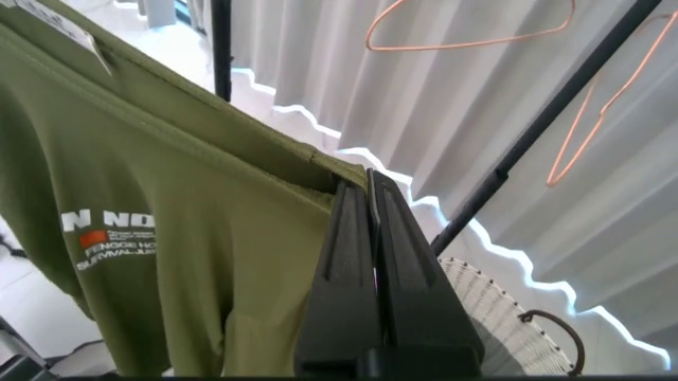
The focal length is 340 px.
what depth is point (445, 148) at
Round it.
1.3 m
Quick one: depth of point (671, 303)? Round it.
1.2 m
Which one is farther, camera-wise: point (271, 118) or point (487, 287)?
point (271, 118)
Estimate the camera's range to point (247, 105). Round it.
1.7 m
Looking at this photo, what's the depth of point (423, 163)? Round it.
1.5 m
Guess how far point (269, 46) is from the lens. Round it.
1.6 m
